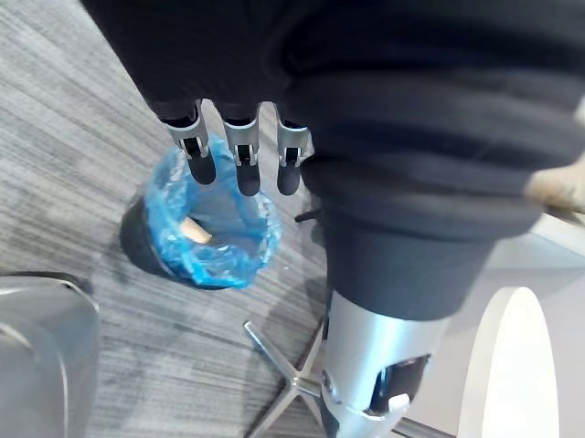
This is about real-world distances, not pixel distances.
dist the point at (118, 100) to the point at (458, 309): 0.686 meters
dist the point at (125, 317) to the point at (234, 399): 0.345 meters
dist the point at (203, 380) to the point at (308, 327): 0.337 meters
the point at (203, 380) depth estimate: 0.650 meters
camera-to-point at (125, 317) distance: 0.545 meters
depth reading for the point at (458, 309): 0.073 meters
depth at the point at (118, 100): 0.554 meters
